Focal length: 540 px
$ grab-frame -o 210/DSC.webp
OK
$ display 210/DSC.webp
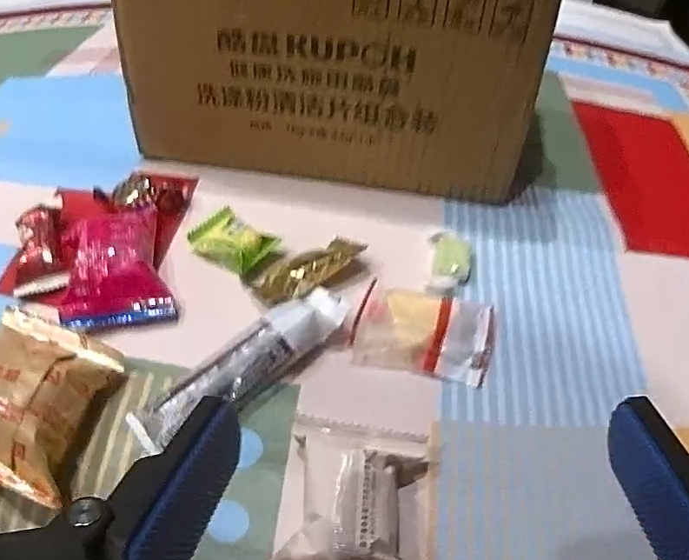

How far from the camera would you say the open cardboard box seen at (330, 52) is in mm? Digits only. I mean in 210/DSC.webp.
245

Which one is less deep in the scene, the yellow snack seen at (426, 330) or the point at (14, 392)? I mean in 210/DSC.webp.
point at (14, 392)

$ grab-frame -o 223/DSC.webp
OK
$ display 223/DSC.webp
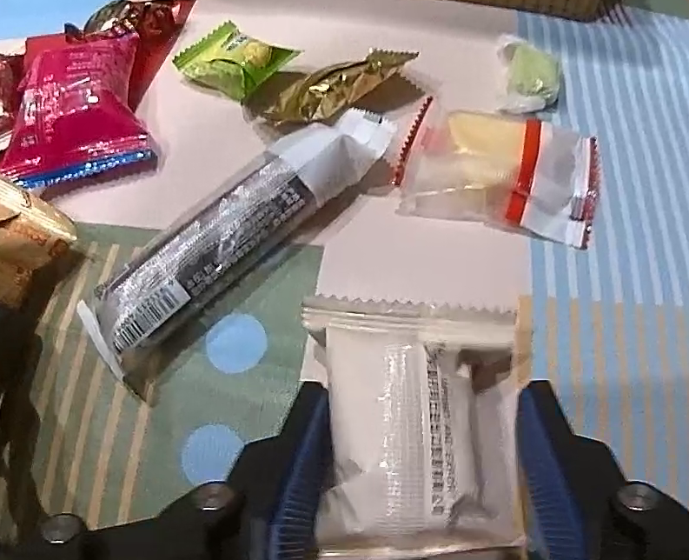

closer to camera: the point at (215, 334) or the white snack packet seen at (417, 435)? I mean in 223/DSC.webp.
white snack packet seen at (417, 435)

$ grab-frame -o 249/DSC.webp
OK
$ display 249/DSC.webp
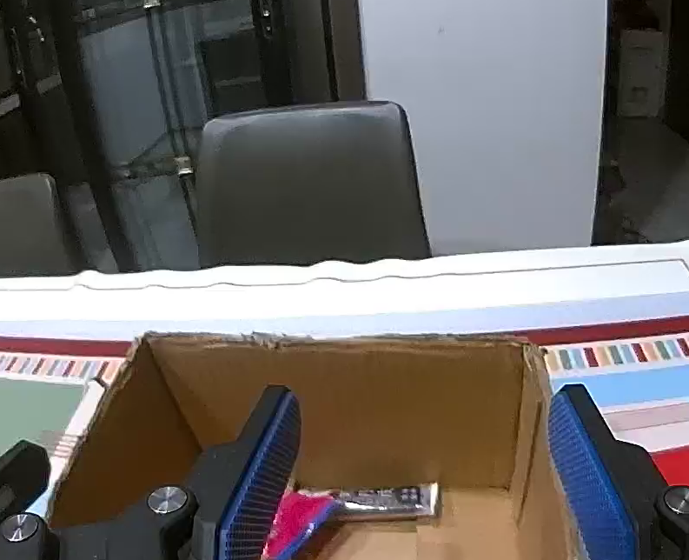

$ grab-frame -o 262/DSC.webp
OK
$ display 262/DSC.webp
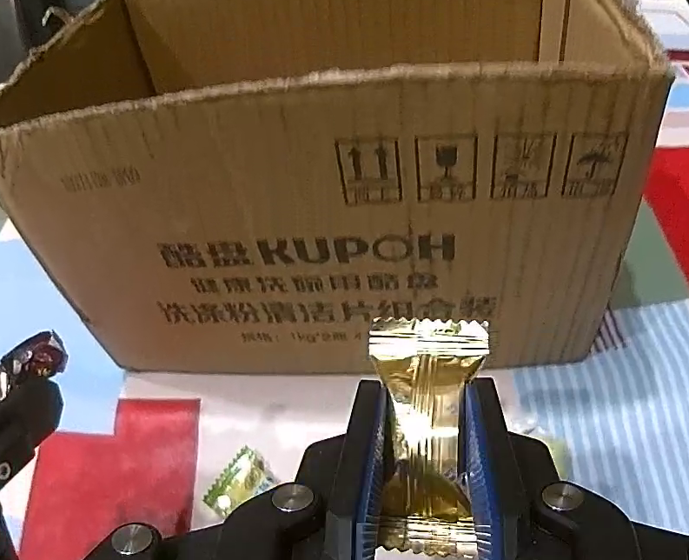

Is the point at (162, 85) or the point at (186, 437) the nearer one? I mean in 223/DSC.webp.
point at (186, 437)

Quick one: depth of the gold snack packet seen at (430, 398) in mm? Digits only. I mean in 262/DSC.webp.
114

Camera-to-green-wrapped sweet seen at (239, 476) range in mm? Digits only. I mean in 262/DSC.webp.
211

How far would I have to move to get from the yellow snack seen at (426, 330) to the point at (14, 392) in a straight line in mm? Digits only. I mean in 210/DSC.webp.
173

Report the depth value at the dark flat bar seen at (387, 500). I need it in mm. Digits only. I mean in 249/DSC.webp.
332

